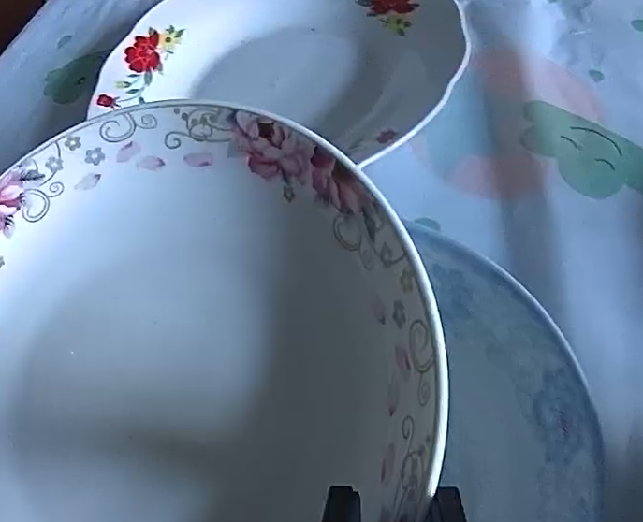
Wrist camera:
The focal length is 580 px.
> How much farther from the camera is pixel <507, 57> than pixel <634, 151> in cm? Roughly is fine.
Just about 4 centimeters.
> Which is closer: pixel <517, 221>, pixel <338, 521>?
Pretty sure it's pixel <338, 521>.
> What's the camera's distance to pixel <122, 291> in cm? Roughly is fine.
Pixel <122, 291> sits about 17 centimeters away.
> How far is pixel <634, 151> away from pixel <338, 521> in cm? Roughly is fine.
21 centimeters or so.
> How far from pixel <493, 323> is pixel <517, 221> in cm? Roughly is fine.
Straight line: 6 centimeters.
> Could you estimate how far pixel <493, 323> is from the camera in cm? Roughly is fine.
Roughly 17 centimeters from the viewpoint.
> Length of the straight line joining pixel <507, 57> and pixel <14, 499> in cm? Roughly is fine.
28 centimeters or so.
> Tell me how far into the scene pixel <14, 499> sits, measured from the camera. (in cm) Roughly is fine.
The camera is 15 centimeters from pixel <14, 499>.
